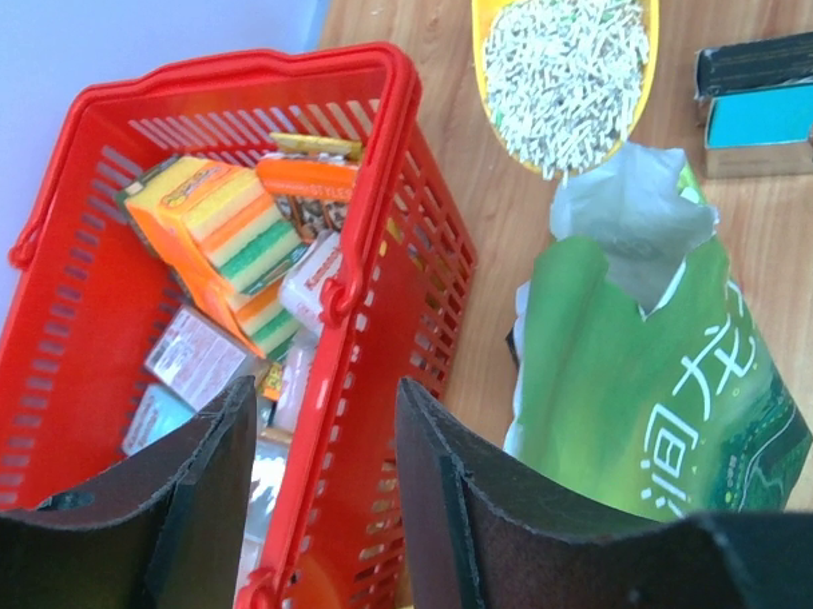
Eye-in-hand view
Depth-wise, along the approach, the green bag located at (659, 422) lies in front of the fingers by 41 millimetres.
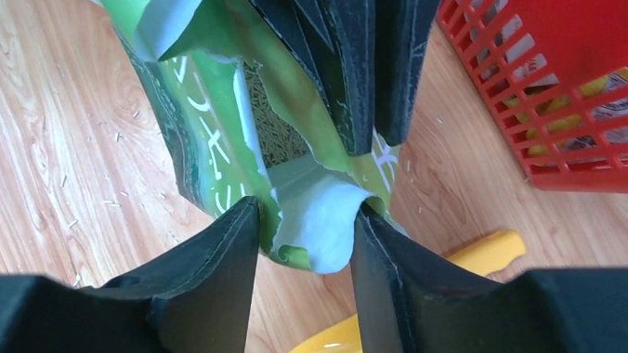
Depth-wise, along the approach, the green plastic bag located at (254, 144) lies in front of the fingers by 8 millimetres.
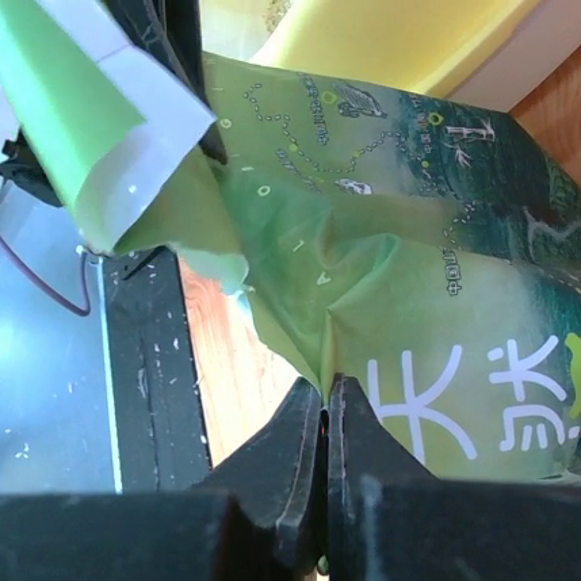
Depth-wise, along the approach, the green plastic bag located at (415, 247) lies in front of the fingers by 36 millimetres.
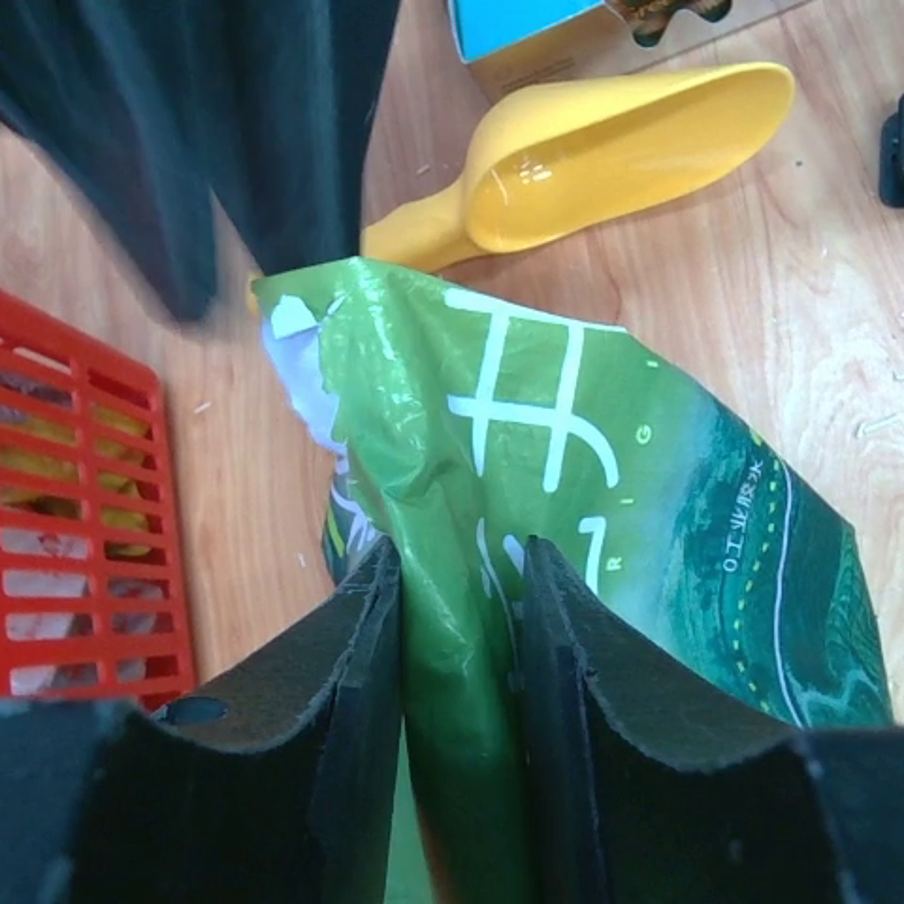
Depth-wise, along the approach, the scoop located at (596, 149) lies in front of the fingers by 188 millimetres.
